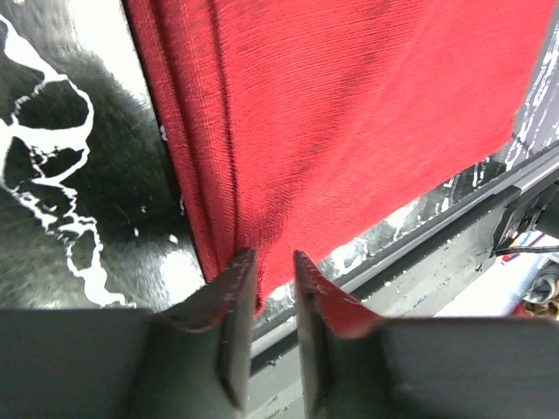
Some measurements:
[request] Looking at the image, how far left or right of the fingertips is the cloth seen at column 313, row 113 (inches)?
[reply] 0.6 to the right
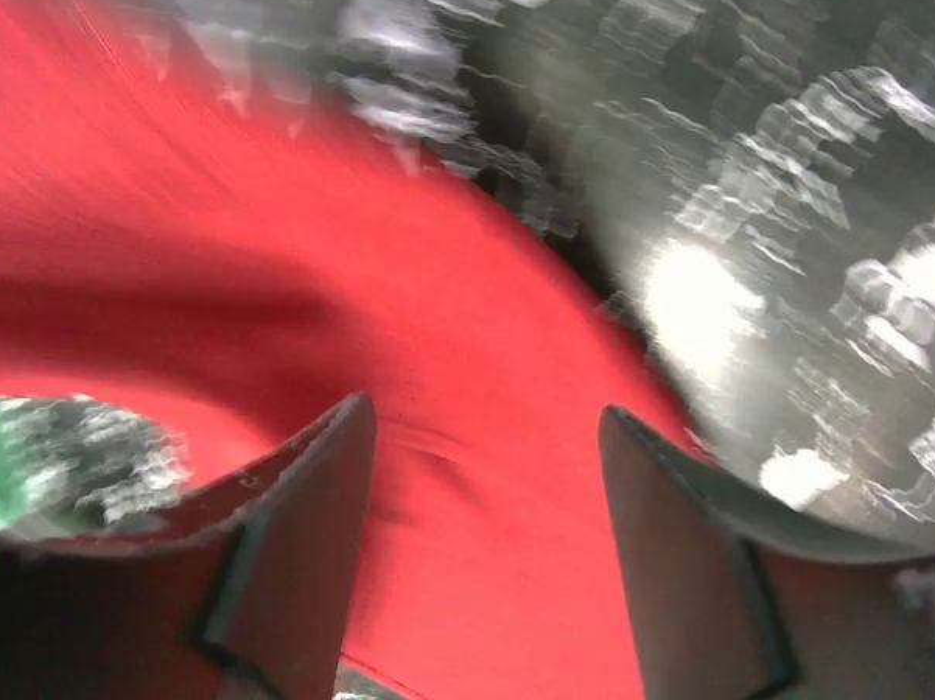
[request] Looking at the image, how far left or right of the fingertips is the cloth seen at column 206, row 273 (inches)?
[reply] 5.1 to the left
